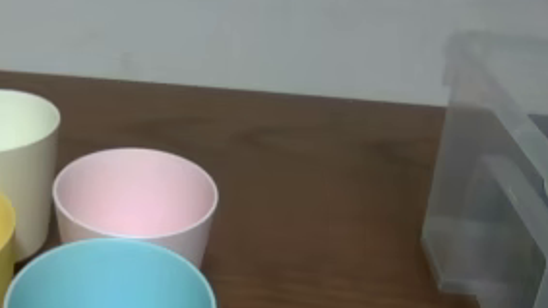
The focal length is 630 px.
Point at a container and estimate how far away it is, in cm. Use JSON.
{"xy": [531, 250], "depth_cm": 27.5}
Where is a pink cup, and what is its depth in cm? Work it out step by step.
Pixel: (130, 192)
Endpoints: (55, 186), (212, 214)
Span in the image = √((212 − 55)² + (214 − 186)²) = 159 px
True span ≈ 7.6 cm
Distance = focal length × true span ÷ span in the image = 630 × 7.6 ÷ 159 = 30.1 cm
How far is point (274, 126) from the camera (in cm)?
55.5
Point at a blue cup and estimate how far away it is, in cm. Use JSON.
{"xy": [109, 303], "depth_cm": 27.2}
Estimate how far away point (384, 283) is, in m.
0.385
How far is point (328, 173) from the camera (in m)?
0.493
